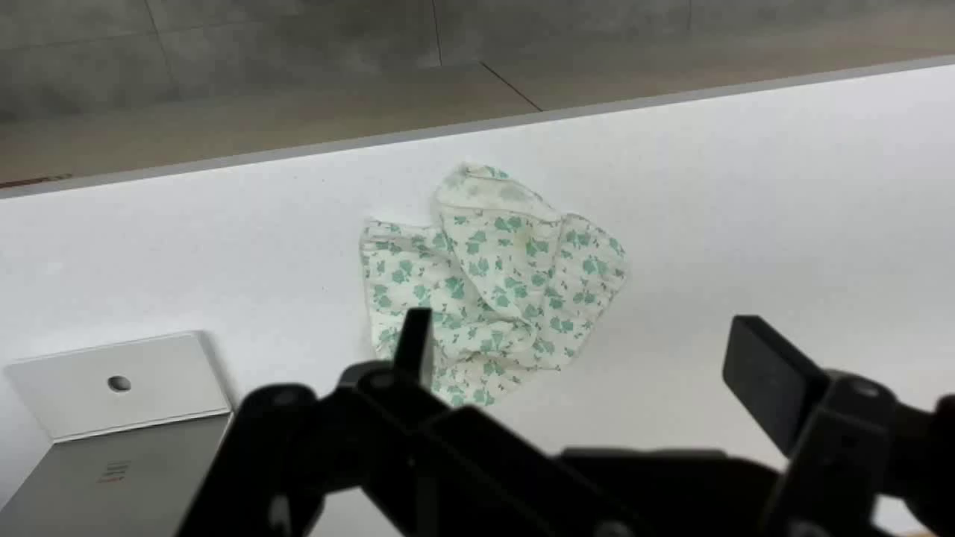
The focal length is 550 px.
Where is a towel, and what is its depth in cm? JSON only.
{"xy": [500, 257], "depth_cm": 54.2}
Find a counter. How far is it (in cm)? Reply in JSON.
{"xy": [747, 209], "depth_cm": 56.1}
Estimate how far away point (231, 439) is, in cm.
9.6
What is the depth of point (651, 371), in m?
0.641
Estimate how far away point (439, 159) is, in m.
0.496
